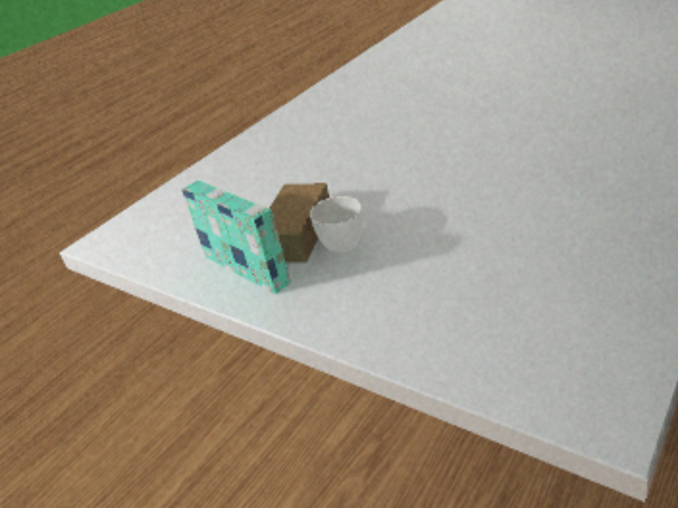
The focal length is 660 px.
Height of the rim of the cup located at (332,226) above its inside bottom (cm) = 4.8
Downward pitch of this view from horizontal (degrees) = 35
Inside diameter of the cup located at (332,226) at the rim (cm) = 6.1
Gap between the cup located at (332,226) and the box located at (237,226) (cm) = 5.8
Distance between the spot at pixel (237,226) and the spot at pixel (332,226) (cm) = 11.0
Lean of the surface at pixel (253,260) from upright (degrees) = 0
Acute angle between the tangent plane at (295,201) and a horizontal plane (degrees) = 0
